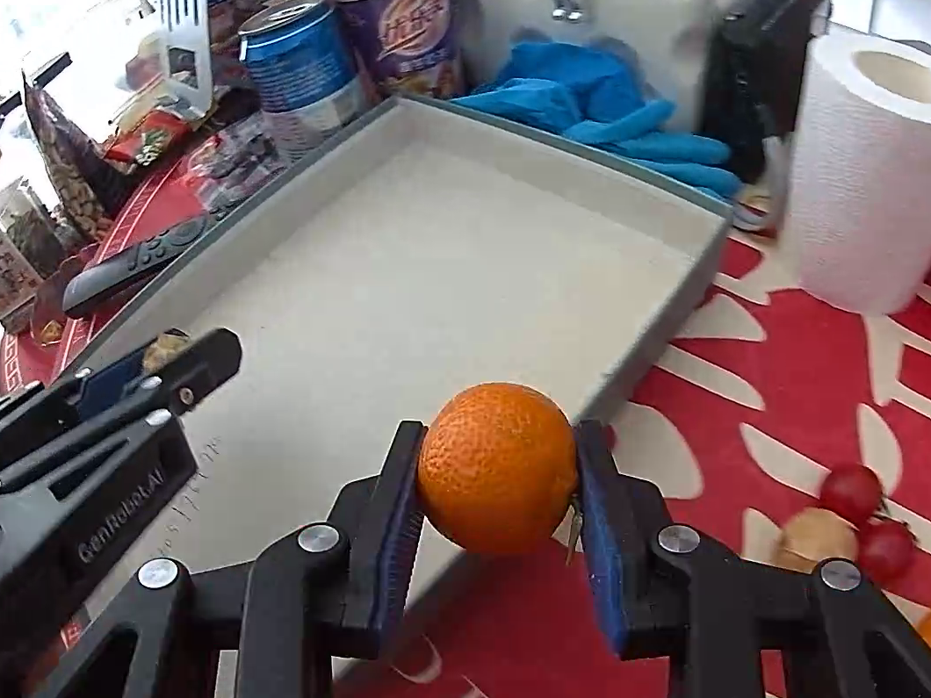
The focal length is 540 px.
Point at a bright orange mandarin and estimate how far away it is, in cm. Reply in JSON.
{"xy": [500, 467], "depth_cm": 9.7}
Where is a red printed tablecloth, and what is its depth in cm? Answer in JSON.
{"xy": [803, 443], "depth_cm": 17.0}
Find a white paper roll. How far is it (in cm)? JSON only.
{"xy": [882, 171], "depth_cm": 15.2}
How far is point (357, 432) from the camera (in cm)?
19.9
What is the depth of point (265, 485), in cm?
18.9
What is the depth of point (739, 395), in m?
0.188
